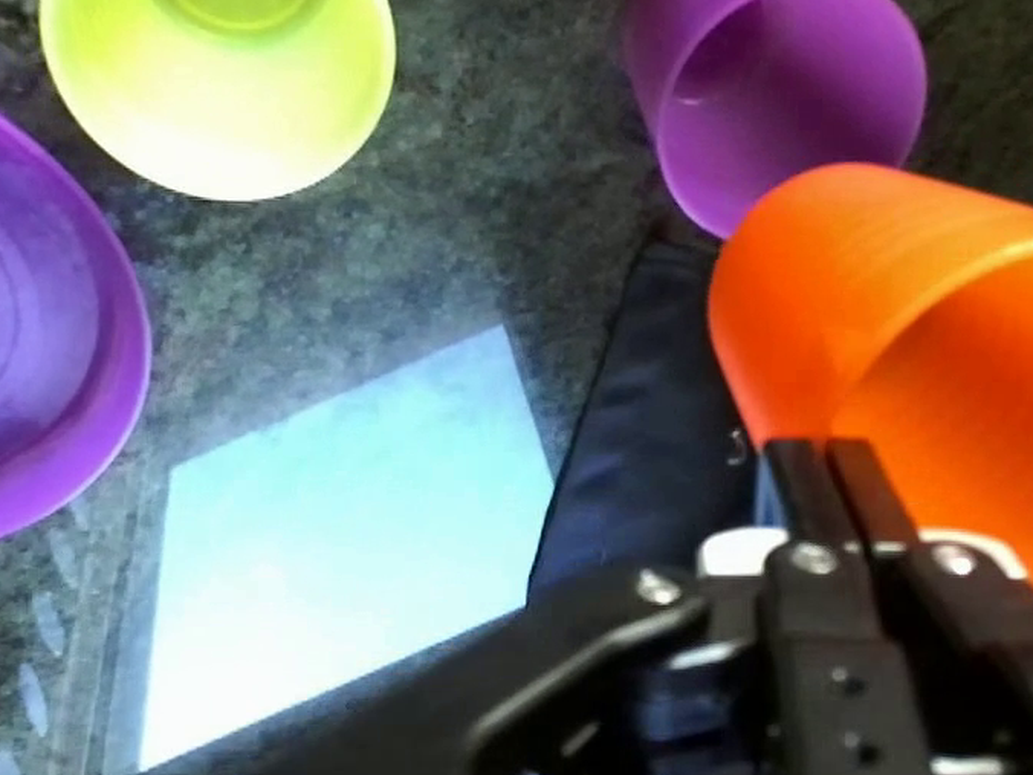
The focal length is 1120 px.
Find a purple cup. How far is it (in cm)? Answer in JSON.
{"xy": [773, 55], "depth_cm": 36.2}
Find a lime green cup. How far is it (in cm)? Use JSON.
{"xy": [216, 25], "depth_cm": 33.1}
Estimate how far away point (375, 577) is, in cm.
47.7
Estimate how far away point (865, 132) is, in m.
0.33
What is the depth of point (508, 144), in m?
0.38
